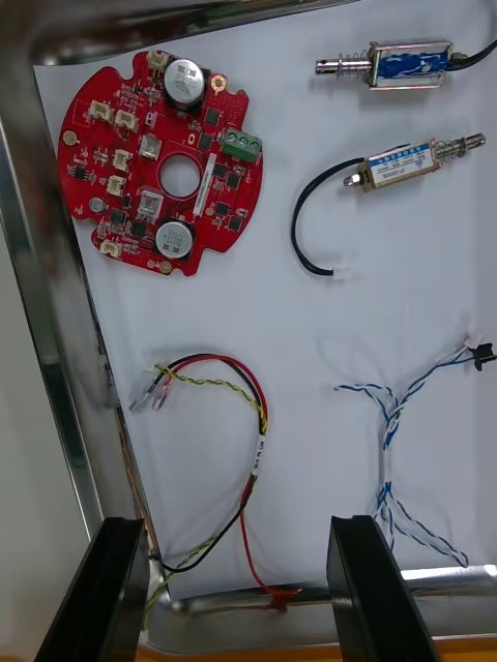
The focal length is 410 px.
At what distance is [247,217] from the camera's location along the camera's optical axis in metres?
0.193

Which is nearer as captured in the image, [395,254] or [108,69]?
[108,69]

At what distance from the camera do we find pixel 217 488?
0.761 ft

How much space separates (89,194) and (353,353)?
0.484ft

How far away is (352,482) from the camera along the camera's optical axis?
227 millimetres

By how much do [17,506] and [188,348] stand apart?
0.152 meters

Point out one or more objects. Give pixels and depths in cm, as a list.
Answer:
- red circuit board (162,166): 18.5 cm

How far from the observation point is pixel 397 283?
0.652 ft

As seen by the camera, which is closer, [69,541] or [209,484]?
[209,484]

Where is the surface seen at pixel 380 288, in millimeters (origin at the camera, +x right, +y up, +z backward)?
(69, 21, -200)

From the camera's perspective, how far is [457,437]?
21.8 centimetres

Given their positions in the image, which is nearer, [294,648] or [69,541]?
[294,648]

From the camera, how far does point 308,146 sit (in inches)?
7.28

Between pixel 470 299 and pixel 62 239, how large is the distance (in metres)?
0.198

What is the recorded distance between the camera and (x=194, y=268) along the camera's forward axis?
0.649 feet

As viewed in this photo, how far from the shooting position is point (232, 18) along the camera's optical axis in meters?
0.172

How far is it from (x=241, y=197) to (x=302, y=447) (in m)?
0.134

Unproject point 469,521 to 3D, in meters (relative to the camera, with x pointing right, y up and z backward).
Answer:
(0.131, -0.109, -0.231)
